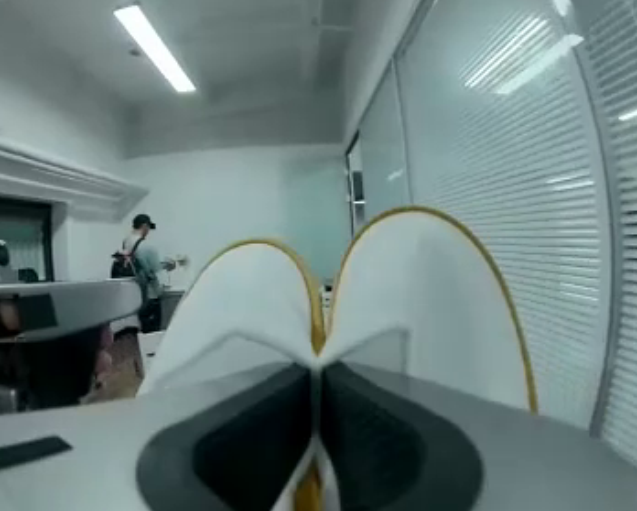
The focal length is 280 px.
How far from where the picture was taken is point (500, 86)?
643 millimetres

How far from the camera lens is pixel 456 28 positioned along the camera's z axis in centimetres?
75.6

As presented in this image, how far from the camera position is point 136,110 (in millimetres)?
3130

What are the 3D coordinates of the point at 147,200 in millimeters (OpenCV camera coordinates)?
(-2231, -681, 3197)

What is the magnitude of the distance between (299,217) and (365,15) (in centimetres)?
218.7

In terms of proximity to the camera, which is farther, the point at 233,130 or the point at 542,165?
the point at 233,130

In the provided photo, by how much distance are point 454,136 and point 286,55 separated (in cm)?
261.1

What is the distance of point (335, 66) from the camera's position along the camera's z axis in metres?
2.928

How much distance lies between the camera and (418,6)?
94.8 cm

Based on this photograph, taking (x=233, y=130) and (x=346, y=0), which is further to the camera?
(x=233, y=130)

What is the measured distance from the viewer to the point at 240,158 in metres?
3.210

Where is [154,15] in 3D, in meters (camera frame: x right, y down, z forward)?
(-1.440, -2.069, 1.670)

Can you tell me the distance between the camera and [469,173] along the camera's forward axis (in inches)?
34.88

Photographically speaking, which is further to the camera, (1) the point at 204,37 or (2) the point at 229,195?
(2) the point at 229,195

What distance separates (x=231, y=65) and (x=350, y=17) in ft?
4.742

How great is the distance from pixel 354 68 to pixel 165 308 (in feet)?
10.617

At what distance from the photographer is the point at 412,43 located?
1108 millimetres

